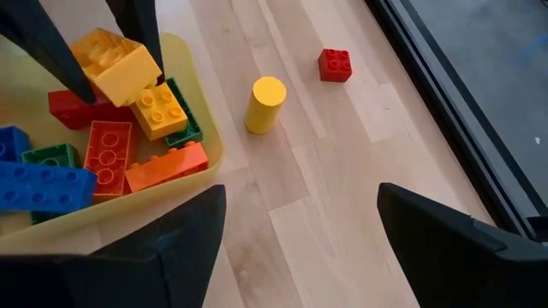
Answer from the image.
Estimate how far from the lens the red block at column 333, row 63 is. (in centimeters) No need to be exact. 32 centimeters
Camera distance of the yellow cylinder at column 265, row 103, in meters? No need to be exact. 0.23 meters
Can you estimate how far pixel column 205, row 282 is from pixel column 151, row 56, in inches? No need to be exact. 5 inches
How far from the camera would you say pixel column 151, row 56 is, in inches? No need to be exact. 6 inches
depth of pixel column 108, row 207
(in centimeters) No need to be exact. 20 centimeters
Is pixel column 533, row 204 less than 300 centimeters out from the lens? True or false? true
